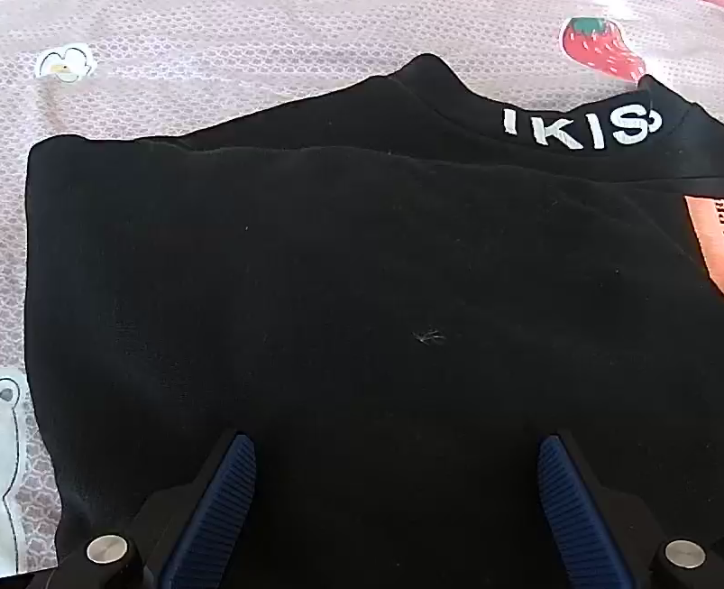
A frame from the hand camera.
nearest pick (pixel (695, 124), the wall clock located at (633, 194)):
not in frame
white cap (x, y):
white cap not visible
